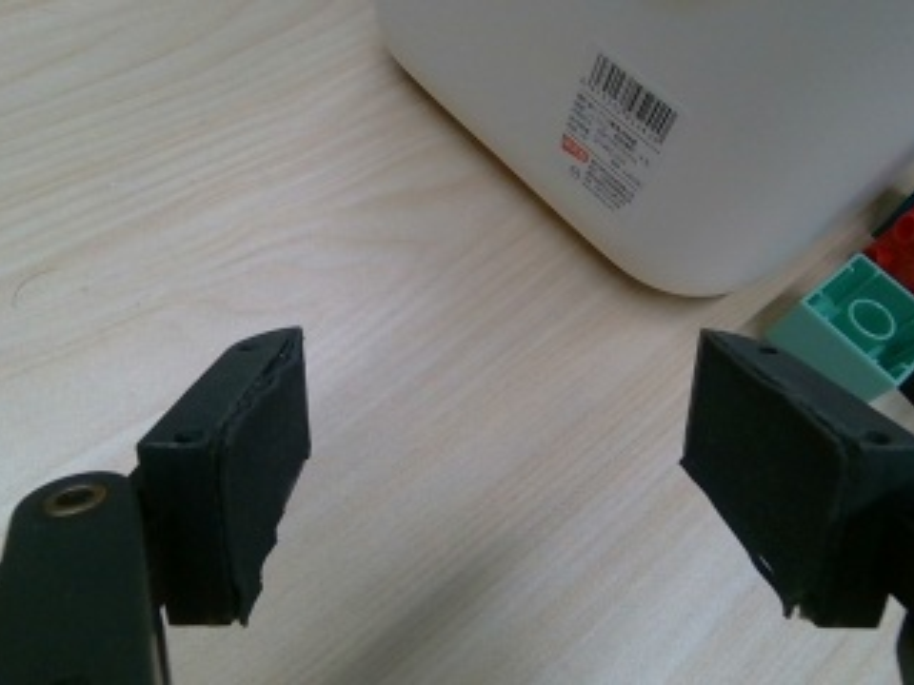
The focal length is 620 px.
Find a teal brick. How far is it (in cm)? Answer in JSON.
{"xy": [864, 332], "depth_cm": 16.6}
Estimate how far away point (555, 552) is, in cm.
14.9
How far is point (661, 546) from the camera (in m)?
0.152
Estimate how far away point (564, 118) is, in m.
0.162
